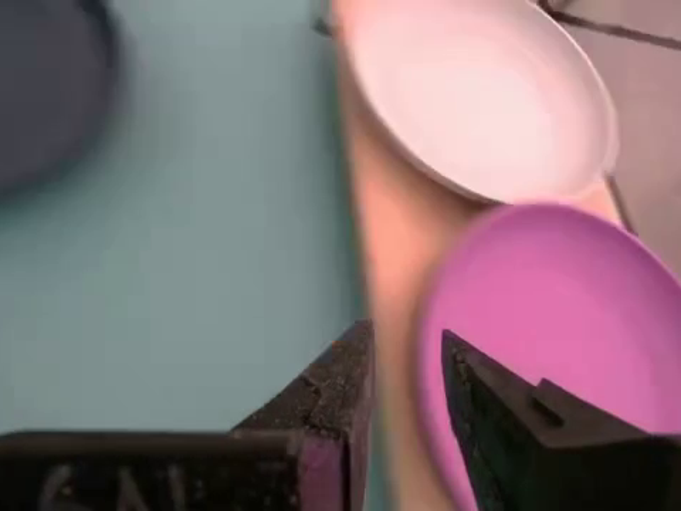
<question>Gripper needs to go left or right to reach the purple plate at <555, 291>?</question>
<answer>right</answer>
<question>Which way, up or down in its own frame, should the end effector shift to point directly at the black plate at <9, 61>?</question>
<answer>up</answer>
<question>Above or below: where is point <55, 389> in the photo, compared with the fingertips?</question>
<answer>below</answer>
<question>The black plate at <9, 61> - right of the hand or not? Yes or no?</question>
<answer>no</answer>
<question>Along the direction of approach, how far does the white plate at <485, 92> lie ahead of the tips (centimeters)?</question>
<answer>about 25.5 centimeters</answer>
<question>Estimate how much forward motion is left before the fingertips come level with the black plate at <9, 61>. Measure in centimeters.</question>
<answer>about 19.7 centimeters</answer>
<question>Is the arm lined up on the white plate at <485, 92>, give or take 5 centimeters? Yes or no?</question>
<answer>no</answer>
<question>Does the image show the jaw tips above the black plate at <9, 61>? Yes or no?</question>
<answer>no</answer>
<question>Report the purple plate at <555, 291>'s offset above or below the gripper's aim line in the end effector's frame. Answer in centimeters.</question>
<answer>5.8 centimeters down</answer>
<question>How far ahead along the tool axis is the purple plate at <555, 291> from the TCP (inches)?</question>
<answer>about 5.9 inches</answer>
